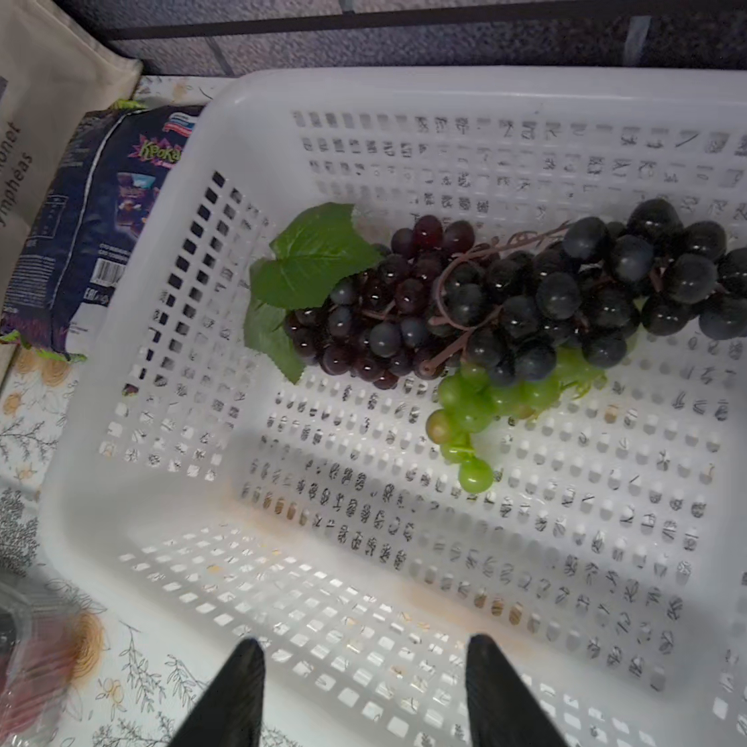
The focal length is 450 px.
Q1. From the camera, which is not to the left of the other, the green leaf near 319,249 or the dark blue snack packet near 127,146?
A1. the green leaf

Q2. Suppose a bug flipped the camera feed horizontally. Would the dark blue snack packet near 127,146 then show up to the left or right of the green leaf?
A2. right

